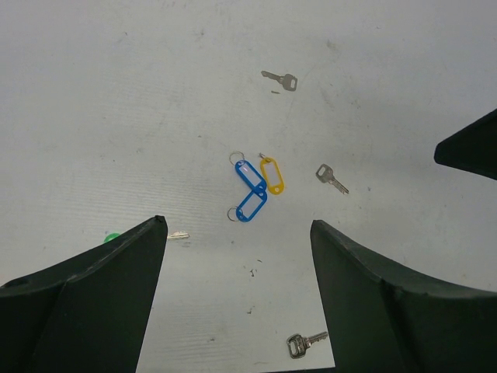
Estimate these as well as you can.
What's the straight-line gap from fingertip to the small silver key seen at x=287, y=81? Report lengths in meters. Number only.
0.326
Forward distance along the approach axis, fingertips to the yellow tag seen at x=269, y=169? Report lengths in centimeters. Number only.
18.5
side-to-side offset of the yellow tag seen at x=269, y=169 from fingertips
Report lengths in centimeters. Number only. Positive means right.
3.1
